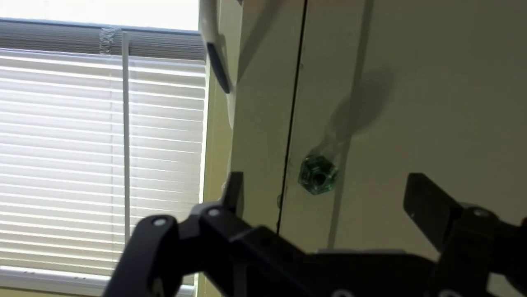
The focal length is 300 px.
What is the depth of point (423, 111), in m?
0.236
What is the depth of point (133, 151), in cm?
57.0
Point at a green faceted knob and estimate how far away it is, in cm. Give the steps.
Location: (319, 171)
Edges: (313, 194), (322, 156)
Size in the image = sqrt((322 - 313)^2 + (194 - 156)^2) = 39 px
Actual size ≈ 3.1 cm
Distance from the camera = focal length * actual size / size in the image = 300 * 3.1 / 39 = 23.8 cm
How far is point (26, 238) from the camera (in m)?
0.626
